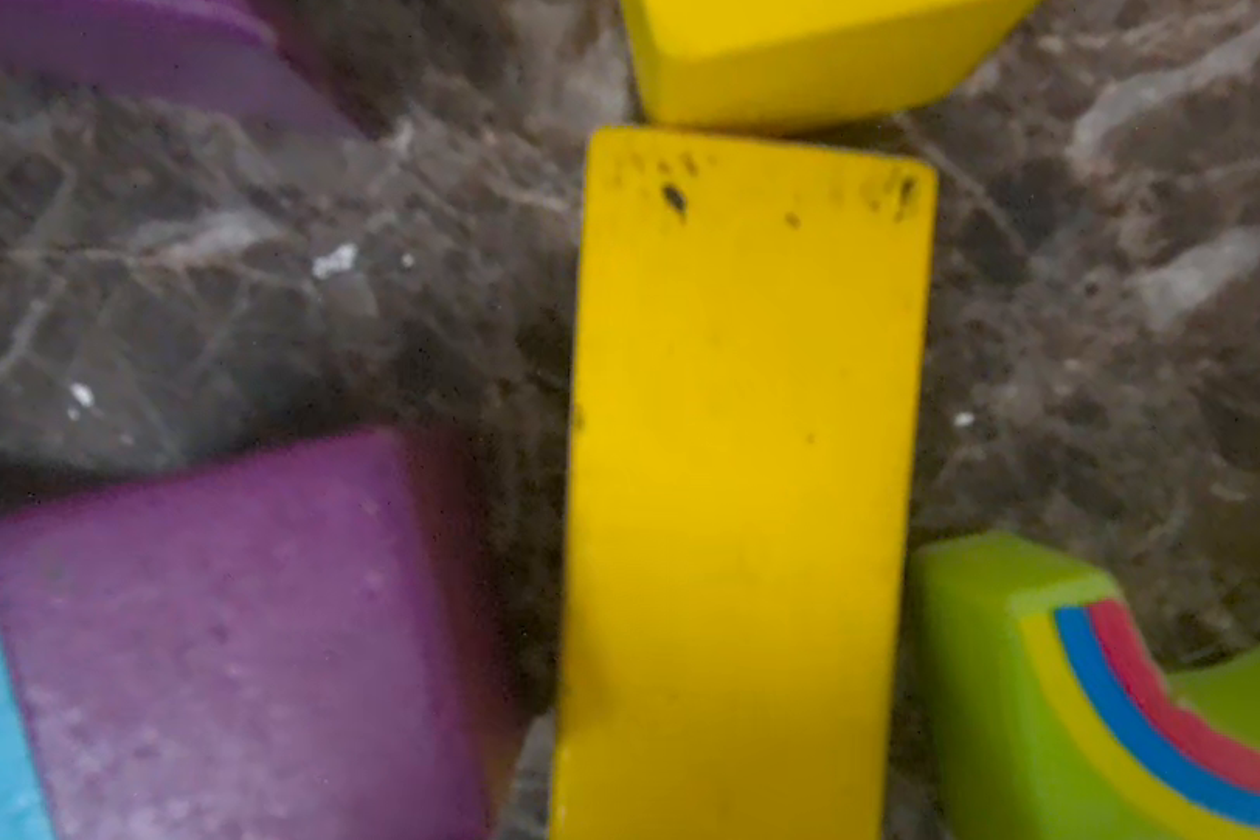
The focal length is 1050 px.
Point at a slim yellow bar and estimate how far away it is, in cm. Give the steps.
Pixel: (754, 247)
Edge pixels: (562, 674), (890, 697)
Size in the image = sqrt((890 - 562)^2 + (697 - 674)^2) = 329 px
Real size: about 2.9 cm
Distance from the camera = focal length * real size / size in the image = 1050 * 2.9 / 329 = 9.3 cm
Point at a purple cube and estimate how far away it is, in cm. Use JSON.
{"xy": [247, 629], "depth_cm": 7.2}
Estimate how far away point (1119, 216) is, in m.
0.105
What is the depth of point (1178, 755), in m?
0.079
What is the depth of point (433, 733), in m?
0.074
